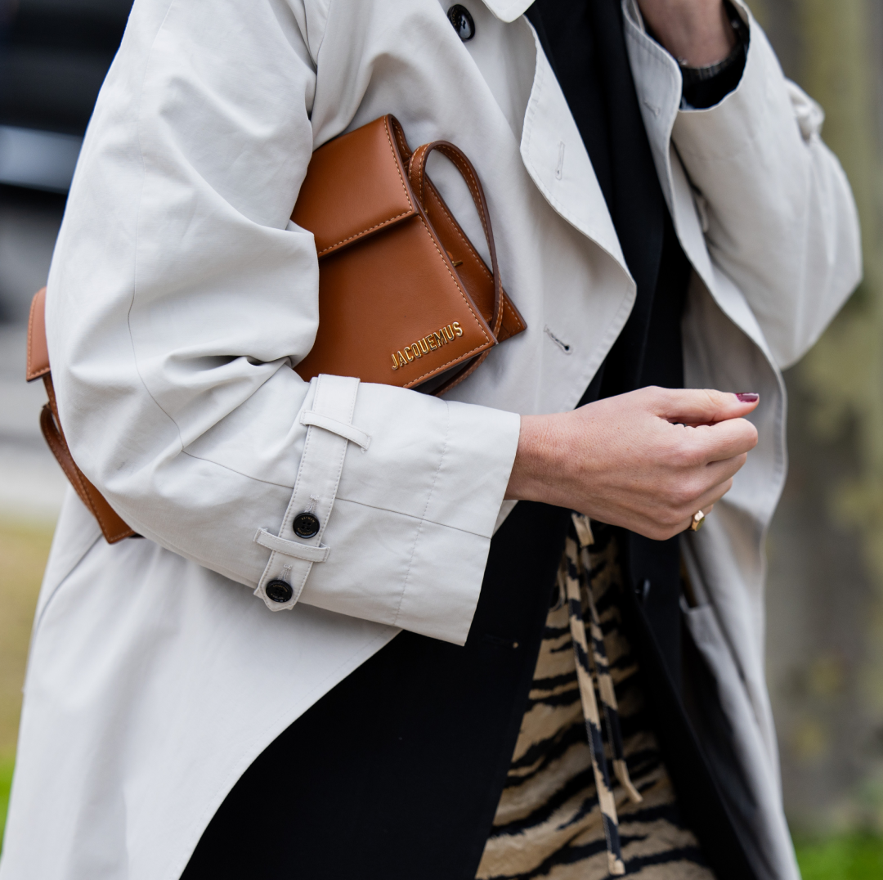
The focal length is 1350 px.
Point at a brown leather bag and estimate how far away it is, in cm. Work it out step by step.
Location: (365, 282)
Edges: (51, 448), (486, 215)
Span in pixels = sqrt((486 - 51)^2 + (448 - 215)^2) = 493 px
Real span ≈ 26.5 cm
Distance = focal length * real span / span in pixels = 1350 * 26.5 / 493 = 72.6 cm
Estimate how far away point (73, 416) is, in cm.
68.9
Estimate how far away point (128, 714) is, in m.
0.759
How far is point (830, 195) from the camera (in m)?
0.950
